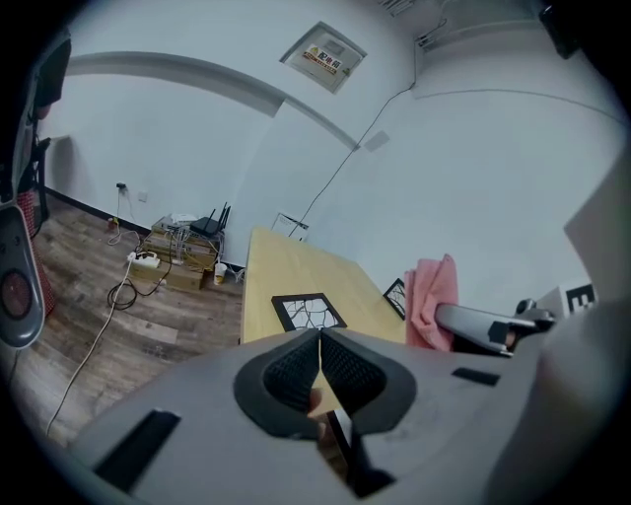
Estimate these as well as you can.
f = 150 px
the depth at the point at (415,151)? Answer in mm.

about 667 millimetres

Taking the point at (311,345) as the closer one, how much farther is the point at (200,203)? Answer in mm.

about 850 millimetres

distance camera the point at (242,133)
Answer in mm.

about 817 millimetres

Can you tell how far the point at (296,185) is from the camera? Answer in mm.

about 1071 millimetres

Tell me how far into the scene the point at (316,177) sits, measured from the camera. Answer in mm.

about 1076 millimetres

Distance between the point at (296,185) and the point at (267,139) please
Answer in mm.

about 393 millimetres

